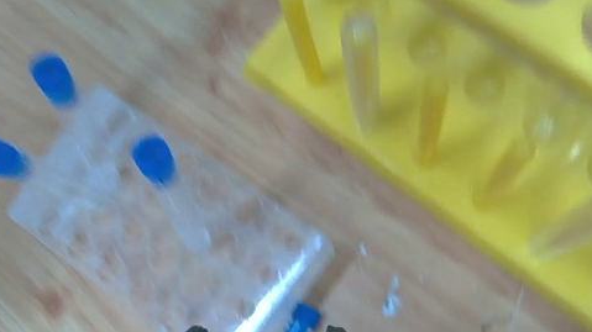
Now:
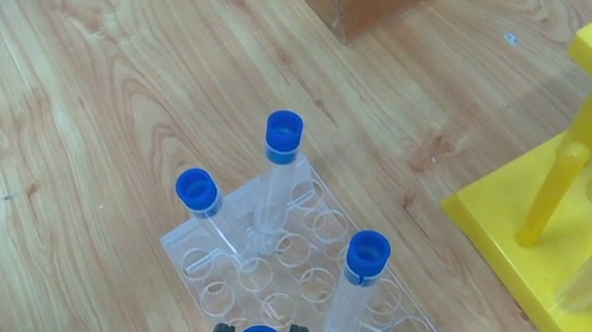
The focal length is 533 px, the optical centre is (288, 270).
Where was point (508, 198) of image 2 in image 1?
[292, 48]
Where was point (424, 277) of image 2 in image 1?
[248, 146]
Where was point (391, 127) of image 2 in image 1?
[179, 19]
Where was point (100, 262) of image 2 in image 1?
out of view
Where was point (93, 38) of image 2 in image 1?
out of view
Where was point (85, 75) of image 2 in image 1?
out of view
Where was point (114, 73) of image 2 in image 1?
out of view
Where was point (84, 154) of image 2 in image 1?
out of view
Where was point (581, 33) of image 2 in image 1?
out of view
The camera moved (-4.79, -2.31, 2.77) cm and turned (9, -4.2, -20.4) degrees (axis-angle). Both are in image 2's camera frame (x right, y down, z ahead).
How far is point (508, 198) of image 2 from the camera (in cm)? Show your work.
Match in image 1: (292, 48)
Lens distortion: small
Corrected for the turn = (292, 48) rotated by (-9, 4.2, 20.4) degrees = (389, 159)
Shift in x = 389 - 508 = -119 px
Pixels from centre = 389 - 288 = 101 px
Depth = (focal length * move right - pixels from centre * move ahead) / shift = (533 * (-4.79) - 101 * 2.77) / (-119) = (-2553.07 - 279.77) / (-119) = -2832.84 / (-119) = 23.8 cm
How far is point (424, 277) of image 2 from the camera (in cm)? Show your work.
Match in image 1: (248, 146)
Lens distortion: small
Corrected for the turn = (248, 146) rotated by (-9, 4.2, 20.4) degrees = (317, 231)
Shift in x = 317 - 424 = -107 px
Pixels from centre = 317 - 288 = 29 px
Depth = (focal length * move right - pixels from centre * move ahead) / shift = (533 * (-4.79) - 29 * 2.77) / (-107) = (-2553.07 - 80.33) / (-107) = -2633.4 / (-107) = 24.6 cm
